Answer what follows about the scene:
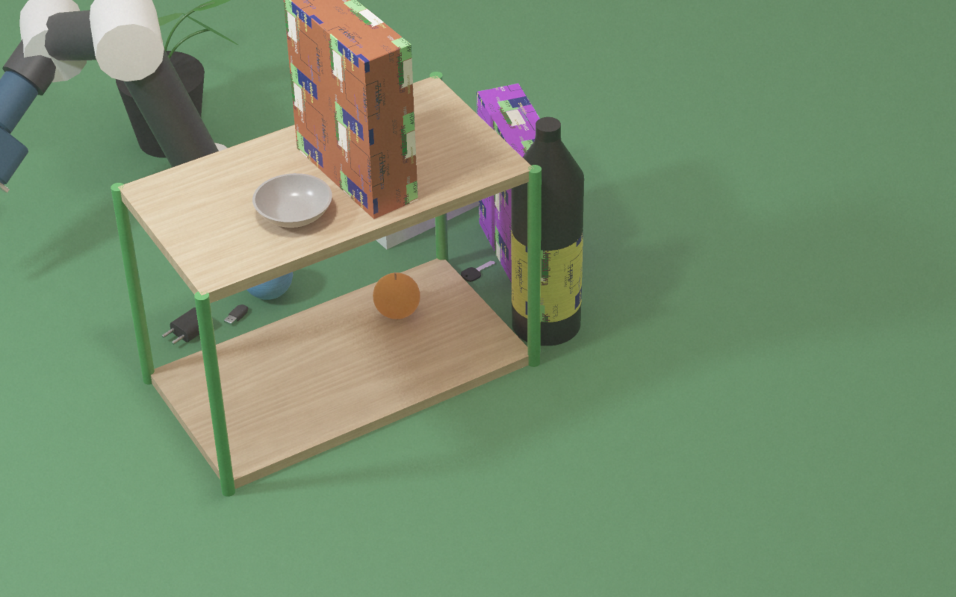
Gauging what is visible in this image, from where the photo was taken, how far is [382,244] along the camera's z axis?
8.849 feet

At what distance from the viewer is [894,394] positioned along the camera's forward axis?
2.47 metres

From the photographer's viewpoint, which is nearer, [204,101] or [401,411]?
[401,411]

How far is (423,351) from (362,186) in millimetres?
337

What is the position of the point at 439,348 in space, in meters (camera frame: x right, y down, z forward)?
(-0.048, 0.062, 2.520)

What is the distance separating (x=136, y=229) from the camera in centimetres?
273.4

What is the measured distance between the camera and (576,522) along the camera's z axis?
2313 millimetres

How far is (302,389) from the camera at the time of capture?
246.6cm

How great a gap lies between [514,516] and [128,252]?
545mm

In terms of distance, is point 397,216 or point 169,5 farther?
point 169,5

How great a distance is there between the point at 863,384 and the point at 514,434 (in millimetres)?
437

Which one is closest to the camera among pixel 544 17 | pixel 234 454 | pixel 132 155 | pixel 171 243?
pixel 171 243

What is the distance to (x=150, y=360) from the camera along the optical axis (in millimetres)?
2477

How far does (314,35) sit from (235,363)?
0.49m

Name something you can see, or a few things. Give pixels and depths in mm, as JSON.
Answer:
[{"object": "key", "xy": [474, 272], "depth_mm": 2649}, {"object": "bottle", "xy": [553, 239], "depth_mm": 2430}]

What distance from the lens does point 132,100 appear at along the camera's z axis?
2.78m

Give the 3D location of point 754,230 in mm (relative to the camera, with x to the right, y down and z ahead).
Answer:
(371, -91, 2711)

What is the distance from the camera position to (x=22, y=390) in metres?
2.49
